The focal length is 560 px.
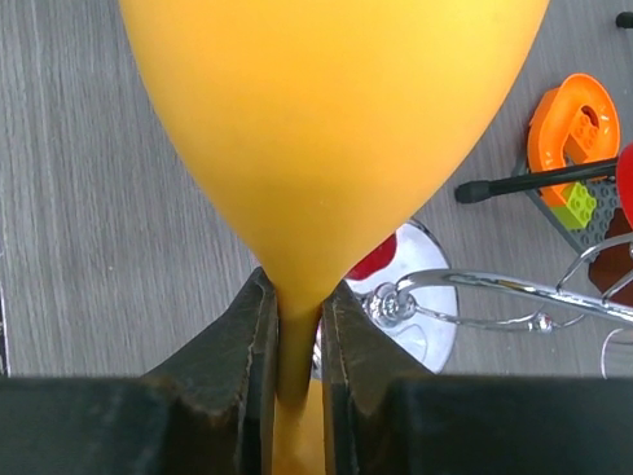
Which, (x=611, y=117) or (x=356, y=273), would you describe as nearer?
(x=356, y=273)

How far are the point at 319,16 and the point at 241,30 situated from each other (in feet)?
0.038

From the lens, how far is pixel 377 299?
0.396 m

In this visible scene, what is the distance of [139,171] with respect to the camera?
343 millimetres

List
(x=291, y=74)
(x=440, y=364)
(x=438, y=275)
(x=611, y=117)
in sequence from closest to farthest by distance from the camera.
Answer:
(x=291, y=74) → (x=438, y=275) → (x=440, y=364) → (x=611, y=117)

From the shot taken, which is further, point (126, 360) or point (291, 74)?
point (126, 360)

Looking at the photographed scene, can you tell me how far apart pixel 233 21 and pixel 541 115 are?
1.647ft

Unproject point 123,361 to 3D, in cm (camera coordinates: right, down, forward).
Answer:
(-11.3, 7.2, 32.8)

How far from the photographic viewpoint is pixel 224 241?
36.7 cm

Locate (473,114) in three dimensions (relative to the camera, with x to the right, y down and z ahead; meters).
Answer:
(0.025, -0.020, 0.091)

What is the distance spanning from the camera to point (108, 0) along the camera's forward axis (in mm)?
343

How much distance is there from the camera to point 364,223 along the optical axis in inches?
3.91

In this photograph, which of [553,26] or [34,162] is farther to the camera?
[553,26]

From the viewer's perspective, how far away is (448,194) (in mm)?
474

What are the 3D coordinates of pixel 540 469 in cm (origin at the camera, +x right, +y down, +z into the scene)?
(1.3, 1.3, 3.2)

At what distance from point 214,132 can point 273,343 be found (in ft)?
0.132

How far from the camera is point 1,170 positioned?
305 mm

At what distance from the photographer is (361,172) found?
0.297 ft

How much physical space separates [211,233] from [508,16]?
300 mm

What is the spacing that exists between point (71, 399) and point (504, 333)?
49.5 cm

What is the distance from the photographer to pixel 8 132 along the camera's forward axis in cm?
30.8

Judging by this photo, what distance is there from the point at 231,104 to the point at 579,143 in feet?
1.707

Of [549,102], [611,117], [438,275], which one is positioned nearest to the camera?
[438,275]
